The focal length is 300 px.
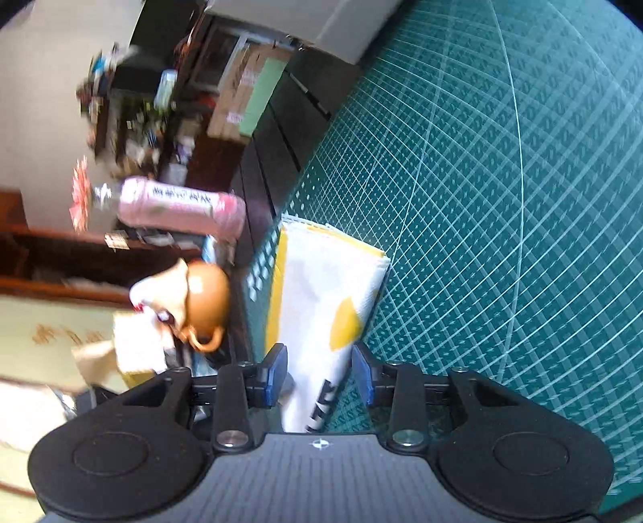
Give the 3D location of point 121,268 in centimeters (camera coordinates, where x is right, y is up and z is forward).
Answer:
(-174.3, 10.4, 218.3)

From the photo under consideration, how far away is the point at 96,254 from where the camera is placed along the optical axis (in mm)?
1967

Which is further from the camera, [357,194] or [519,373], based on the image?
[357,194]

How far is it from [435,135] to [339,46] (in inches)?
4.94

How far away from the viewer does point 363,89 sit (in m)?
0.201

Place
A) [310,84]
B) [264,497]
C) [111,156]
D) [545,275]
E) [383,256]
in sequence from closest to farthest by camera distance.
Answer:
[264,497], [545,275], [383,256], [310,84], [111,156]

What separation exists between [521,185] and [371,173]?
4.10 inches

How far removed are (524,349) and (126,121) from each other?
2375 mm

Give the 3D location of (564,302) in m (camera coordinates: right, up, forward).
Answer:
(0.089, -0.008, 0.083)

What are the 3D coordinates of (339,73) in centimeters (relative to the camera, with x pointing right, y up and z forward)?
(1.6, 19.7, 23.5)

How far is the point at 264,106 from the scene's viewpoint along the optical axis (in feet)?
4.470

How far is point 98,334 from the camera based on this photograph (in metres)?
1.541

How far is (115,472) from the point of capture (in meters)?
0.036

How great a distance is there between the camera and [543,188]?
0.092 meters

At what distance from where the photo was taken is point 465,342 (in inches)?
4.74

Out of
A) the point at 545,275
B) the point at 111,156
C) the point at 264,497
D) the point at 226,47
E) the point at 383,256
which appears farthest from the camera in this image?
the point at 111,156

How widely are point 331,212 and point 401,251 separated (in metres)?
0.081

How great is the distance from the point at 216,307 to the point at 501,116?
0.406m

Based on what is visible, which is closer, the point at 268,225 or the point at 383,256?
the point at 383,256

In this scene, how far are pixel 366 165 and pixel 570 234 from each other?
141 mm

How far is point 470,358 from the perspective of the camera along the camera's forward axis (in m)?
0.117

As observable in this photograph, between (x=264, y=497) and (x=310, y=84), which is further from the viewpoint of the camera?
(x=310, y=84)

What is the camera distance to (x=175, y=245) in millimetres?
2157
